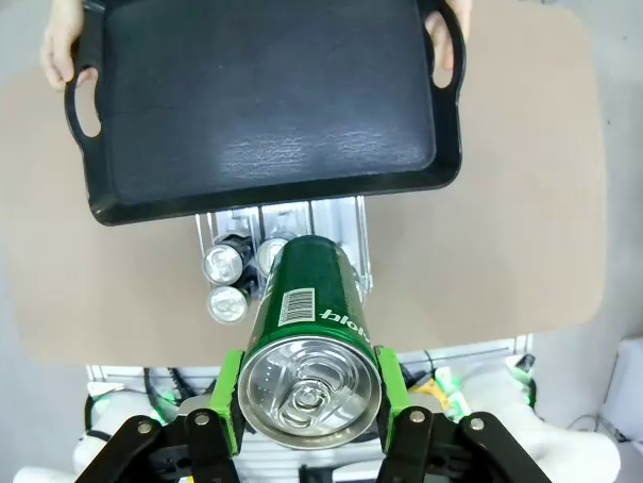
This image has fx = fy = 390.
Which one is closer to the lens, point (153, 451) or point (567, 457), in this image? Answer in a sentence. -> Point (153, 451) is closer.
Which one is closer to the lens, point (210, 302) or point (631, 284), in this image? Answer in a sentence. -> Point (210, 302) is closer.
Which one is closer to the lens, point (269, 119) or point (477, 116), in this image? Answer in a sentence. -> Point (269, 119) is closer.
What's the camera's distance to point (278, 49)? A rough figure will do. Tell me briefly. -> 0.36m, roughly.
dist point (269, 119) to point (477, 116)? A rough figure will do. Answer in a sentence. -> That's roughly 0.36m.
